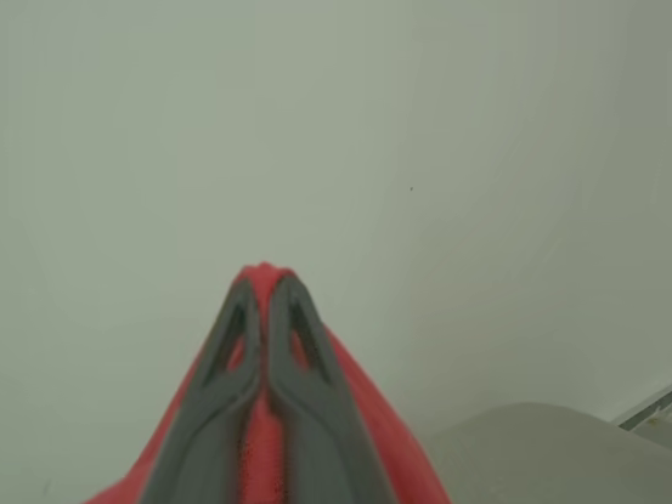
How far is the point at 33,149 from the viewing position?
1.302ft

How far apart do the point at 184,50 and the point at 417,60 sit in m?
0.259

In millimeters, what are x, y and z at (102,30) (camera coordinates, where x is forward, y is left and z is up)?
(413, 166, 159)

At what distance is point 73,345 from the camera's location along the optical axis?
1.447ft

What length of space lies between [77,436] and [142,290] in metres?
0.131

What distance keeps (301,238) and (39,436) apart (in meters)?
0.290

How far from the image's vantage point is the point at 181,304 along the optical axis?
500 mm

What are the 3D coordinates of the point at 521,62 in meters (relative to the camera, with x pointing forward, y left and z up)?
(0.732, -0.215, 0.220)

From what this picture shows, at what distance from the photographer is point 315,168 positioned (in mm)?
570

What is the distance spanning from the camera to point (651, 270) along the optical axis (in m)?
1.071

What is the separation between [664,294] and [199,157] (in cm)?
95.3

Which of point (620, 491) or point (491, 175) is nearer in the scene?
point (620, 491)

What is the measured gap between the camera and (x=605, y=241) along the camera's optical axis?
0.944 metres

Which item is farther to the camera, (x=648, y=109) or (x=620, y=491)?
(x=648, y=109)

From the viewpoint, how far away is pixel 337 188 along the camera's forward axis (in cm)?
59.2

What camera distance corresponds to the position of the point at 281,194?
54.9 centimetres

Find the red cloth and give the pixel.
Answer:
[423,494]

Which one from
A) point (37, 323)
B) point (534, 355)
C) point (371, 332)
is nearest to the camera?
point (37, 323)
